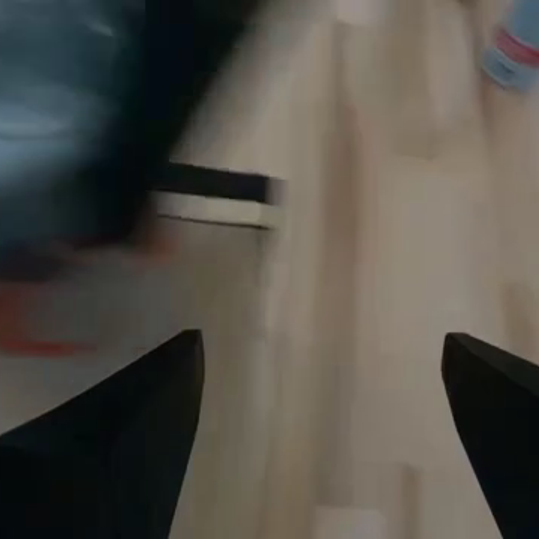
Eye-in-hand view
Seen from the camera, the paler can at (533, 30) lies at a depth of 15.5 inches.
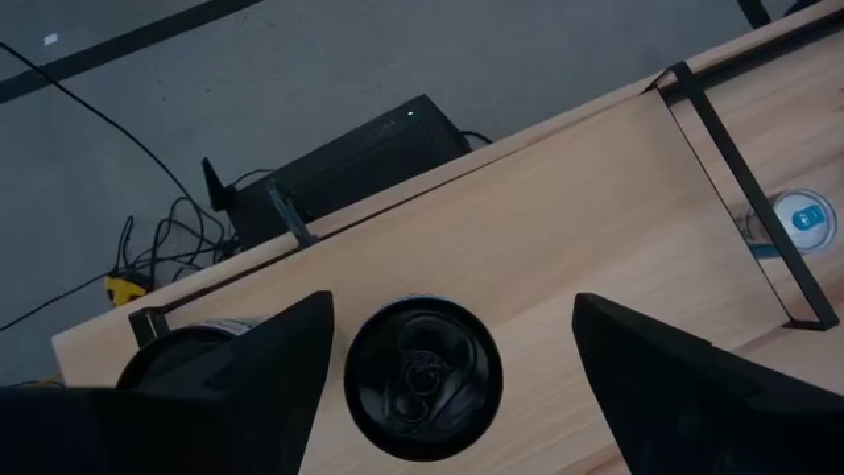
Seen from the camera, the can at (805, 210) lies at a depth of 13.0 inches.
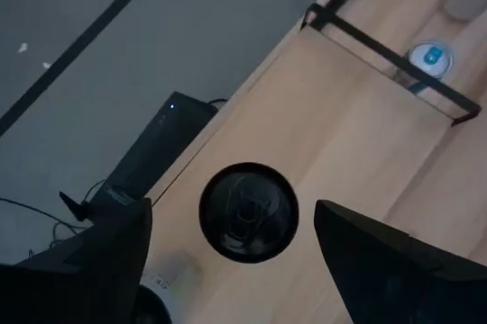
Seen from the camera, the can at (430, 55) lies at a depth of 13.6 inches.
